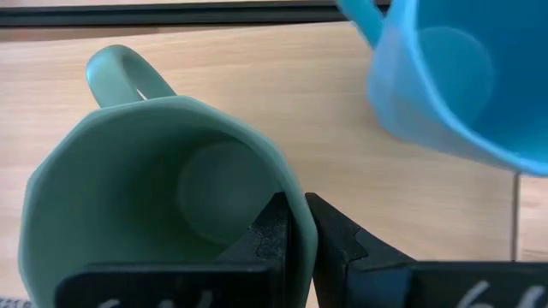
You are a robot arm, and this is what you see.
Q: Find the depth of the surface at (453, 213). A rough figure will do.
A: About 17 cm
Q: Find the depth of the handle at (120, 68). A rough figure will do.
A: About 11 cm
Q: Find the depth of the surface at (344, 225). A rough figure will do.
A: About 8 cm
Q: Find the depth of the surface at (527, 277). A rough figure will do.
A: About 3 cm
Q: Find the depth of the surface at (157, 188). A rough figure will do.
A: About 14 cm
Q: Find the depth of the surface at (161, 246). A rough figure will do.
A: About 13 cm
